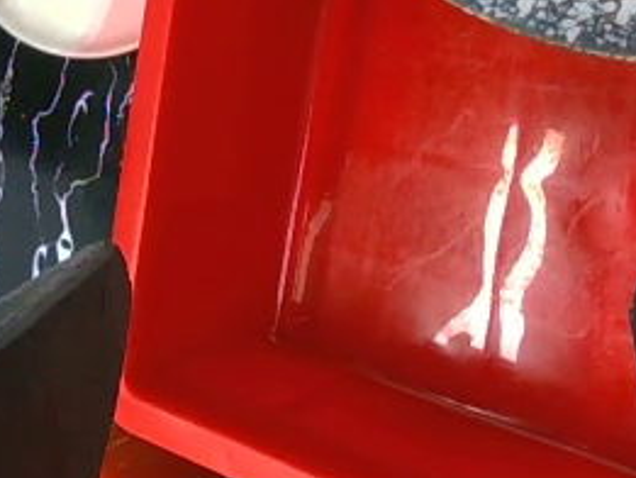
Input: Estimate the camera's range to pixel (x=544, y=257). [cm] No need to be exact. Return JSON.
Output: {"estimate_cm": 32}
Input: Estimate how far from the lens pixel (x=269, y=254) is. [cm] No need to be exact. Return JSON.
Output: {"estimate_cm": 36}
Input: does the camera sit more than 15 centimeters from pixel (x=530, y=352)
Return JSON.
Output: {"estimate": true}
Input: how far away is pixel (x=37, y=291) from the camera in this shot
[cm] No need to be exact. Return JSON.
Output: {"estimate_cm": 13}
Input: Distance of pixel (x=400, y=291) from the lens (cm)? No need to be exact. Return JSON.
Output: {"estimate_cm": 35}
